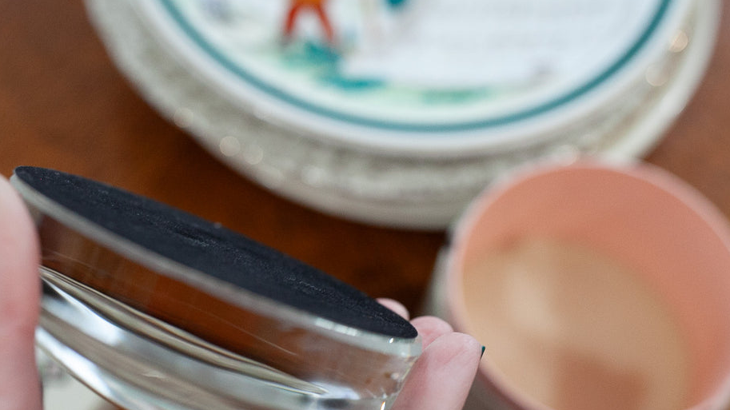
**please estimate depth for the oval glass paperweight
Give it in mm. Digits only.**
188

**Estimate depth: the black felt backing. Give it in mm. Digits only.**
208

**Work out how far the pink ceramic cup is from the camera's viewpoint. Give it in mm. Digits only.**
339

